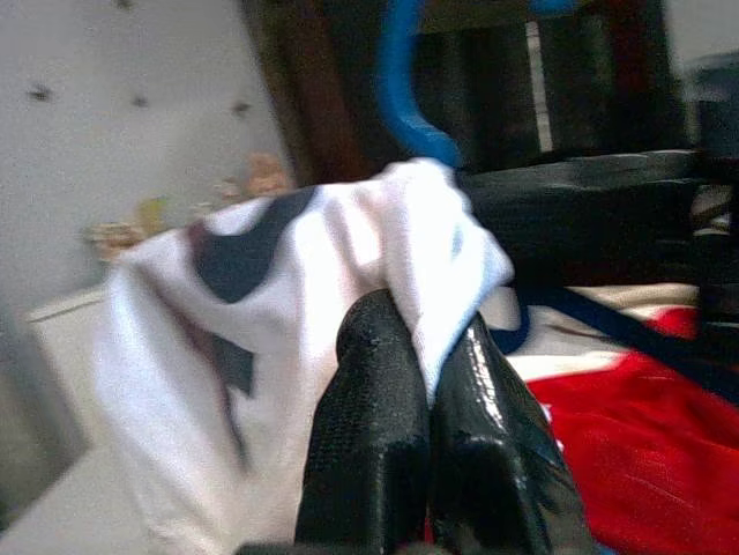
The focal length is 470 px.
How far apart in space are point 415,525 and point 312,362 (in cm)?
4.8

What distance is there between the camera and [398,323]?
0.07m

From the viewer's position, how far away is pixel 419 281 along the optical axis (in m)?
0.07

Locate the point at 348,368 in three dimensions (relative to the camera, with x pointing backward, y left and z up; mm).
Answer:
(-66, 4, -13)

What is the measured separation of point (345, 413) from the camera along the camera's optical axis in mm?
61

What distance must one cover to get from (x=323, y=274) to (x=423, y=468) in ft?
0.19

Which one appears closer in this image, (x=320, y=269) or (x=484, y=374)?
(x=484, y=374)

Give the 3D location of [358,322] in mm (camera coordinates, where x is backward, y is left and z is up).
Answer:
(-71, 2, -7)

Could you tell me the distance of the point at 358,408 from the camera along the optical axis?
6.1cm

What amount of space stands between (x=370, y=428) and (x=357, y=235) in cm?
5.5

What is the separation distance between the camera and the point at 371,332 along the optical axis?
0.07 meters

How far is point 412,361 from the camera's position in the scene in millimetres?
67

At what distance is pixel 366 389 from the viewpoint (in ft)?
0.20

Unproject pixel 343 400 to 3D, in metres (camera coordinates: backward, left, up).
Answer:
(-0.063, 0.004, -0.017)

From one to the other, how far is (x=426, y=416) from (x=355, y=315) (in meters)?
0.02

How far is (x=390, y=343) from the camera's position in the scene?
0.07m

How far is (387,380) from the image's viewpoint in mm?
63

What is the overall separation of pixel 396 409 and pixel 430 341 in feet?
0.04

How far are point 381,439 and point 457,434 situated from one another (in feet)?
0.03

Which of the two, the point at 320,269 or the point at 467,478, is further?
the point at 320,269
